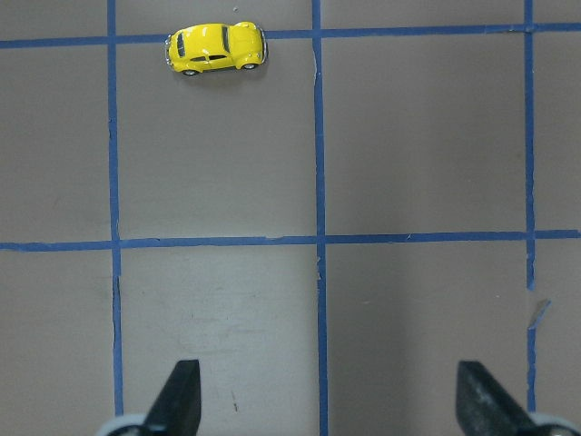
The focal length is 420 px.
> how much distance between gripper fingers and the blue tape grid at x=319, y=238
Tell me briefly.
Something like 333 millimetres.
